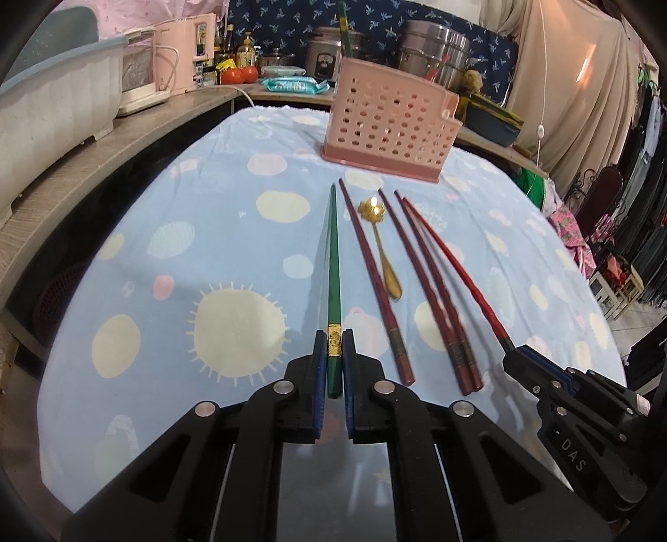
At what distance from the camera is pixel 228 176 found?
0.858 ft

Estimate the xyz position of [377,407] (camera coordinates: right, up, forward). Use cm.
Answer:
(1.3, -4.1, 6.8)

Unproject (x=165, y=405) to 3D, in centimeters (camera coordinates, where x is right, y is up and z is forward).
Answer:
(-9.6, -7.7, 10.8)

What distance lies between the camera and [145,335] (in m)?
0.131

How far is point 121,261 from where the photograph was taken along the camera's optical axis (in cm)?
16.4

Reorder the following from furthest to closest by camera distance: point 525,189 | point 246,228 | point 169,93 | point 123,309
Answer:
point 525,189, point 169,93, point 246,228, point 123,309

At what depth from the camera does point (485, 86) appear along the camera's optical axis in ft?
2.691

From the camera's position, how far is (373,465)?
0.109 m

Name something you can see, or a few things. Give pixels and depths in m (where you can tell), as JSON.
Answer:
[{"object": "pink kettle", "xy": [184, 54]}, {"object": "green chopstick", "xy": [332, 267], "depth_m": 0.184}, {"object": "white tub", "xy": [46, 113]}, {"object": "grey counter", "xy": [84, 167]}]

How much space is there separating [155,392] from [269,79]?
82.1 cm

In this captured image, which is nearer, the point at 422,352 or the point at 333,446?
the point at 333,446

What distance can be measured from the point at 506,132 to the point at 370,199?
0.827 meters

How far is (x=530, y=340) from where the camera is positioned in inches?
7.16

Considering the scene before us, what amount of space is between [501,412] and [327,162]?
1.089ft

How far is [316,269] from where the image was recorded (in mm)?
196

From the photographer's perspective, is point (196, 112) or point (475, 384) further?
point (196, 112)

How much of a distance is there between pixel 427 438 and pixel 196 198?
26.9 centimetres

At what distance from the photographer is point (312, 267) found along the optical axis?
197mm
